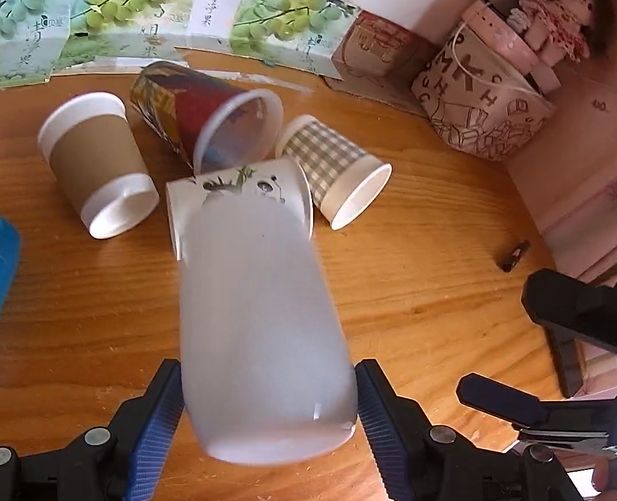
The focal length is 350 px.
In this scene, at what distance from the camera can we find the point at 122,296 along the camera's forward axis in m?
0.201

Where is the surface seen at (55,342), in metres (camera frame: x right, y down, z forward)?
(-0.152, 0.054, 0.168)

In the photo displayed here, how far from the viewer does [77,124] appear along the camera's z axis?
175 mm

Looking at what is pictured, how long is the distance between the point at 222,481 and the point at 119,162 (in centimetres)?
20.3

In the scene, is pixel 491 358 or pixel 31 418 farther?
pixel 491 358

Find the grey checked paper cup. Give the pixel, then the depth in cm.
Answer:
(335, 167), 26.2 cm

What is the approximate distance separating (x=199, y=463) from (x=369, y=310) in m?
0.173

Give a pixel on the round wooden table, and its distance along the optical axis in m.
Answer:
[409, 294], 0.309 m

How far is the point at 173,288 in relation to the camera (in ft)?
0.721

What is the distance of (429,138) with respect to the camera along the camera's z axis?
47.9cm

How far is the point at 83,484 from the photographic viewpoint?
4.7cm

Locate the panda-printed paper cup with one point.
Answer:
(243, 187)

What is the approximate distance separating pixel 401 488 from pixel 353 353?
0.193 meters

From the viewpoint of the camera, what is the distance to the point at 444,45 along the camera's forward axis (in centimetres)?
47.6

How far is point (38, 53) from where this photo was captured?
265mm

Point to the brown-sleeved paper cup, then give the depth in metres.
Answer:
(96, 162), 0.179 metres

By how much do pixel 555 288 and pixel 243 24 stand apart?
45.0 cm

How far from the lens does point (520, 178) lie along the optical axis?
1.819 feet

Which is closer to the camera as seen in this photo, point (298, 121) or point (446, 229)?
point (298, 121)

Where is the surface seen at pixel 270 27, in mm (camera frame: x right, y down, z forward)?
(-41, -296, 398)

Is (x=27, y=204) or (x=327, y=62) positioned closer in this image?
(x=27, y=204)

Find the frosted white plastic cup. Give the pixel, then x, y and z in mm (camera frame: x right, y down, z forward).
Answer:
(261, 328), at (-12, 20, 89)
